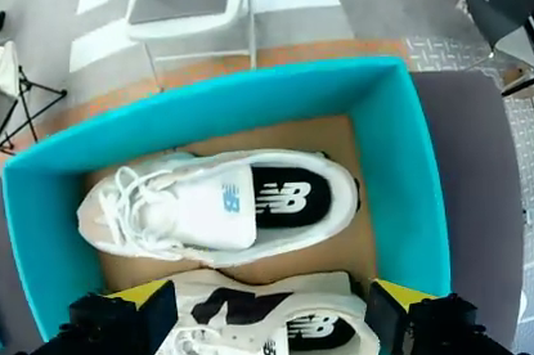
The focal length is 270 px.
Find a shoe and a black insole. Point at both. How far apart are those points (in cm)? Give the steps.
Shoe: pixel (230, 209), depth ~ 20.2 cm
Black insole: pixel (294, 197), depth ~ 25.7 cm
Difference across the image ~ 5.2 cm
Depth difference = 25.7 - 20.2 = 5.5 cm
Distance = sqrt(difference across the image**2 + depth difference**2) = sqrt(5.2**2 + 5.5**2) = 7.6 cm
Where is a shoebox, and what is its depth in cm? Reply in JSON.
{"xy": [350, 109], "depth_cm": 29.5}
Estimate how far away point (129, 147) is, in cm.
24.8
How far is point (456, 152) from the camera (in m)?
0.33
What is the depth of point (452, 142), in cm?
32.7
